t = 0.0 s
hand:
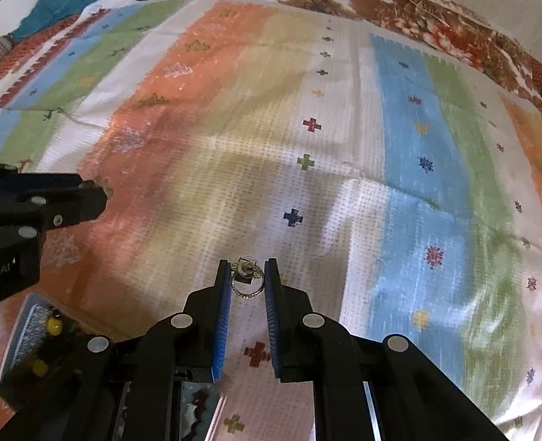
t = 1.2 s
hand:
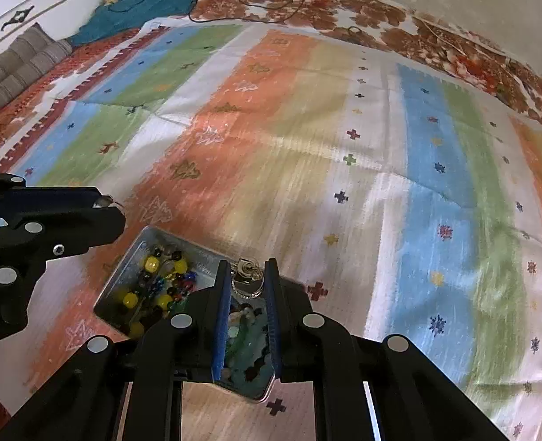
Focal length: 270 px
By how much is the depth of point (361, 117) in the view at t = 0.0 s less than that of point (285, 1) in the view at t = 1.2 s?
363 mm
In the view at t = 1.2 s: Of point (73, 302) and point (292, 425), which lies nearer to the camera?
point (292, 425)
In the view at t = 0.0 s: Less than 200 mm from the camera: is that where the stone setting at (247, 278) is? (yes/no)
yes
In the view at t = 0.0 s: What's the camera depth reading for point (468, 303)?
208 mm
